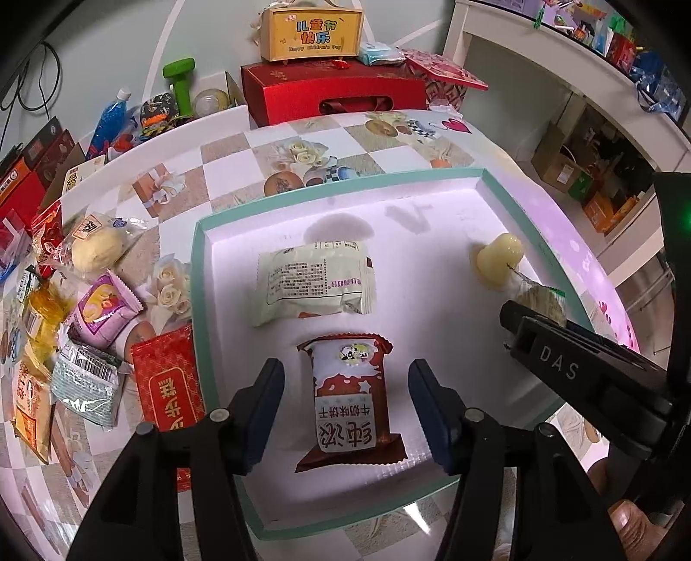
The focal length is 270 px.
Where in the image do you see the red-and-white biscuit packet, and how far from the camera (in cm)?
(349, 404), 13.5 cm

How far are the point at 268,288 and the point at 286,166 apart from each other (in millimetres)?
158

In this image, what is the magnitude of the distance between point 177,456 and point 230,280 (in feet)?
0.51

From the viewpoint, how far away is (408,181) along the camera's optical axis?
0.755 ft

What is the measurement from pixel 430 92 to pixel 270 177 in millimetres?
513

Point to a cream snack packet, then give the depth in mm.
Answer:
[314,283], 176 mm

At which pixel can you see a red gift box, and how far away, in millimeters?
[337, 93], 363 millimeters

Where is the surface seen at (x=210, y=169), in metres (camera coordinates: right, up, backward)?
(-0.154, 0.147, -0.253)

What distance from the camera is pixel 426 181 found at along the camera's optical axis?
237 millimetres

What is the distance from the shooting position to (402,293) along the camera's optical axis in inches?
7.72

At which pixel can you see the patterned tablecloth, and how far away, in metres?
(259, 156), 0.267 metres

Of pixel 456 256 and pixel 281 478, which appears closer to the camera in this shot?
pixel 281 478

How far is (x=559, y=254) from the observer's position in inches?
9.11

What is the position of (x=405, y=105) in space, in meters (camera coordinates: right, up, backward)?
(0.123, 0.384, -0.424)

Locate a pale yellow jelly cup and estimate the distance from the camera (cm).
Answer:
[497,259], 18.5 cm

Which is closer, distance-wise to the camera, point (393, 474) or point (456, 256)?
point (393, 474)

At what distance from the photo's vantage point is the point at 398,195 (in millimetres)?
240

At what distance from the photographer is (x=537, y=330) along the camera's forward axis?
8.8cm

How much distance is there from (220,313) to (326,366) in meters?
0.09

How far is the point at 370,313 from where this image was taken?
18.8 cm

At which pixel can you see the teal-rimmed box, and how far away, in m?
(197, 276), 0.171 m

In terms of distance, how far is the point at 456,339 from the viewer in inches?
7.11

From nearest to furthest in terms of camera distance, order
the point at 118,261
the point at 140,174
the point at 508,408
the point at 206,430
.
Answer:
the point at 206,430
the point at 508,408
the point at 118,261
the point at 140,174
